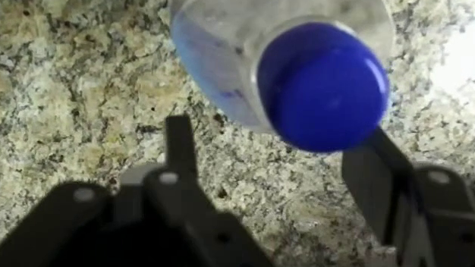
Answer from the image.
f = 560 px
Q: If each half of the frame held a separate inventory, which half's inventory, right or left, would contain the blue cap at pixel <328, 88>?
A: right
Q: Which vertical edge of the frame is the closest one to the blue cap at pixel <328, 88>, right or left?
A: right
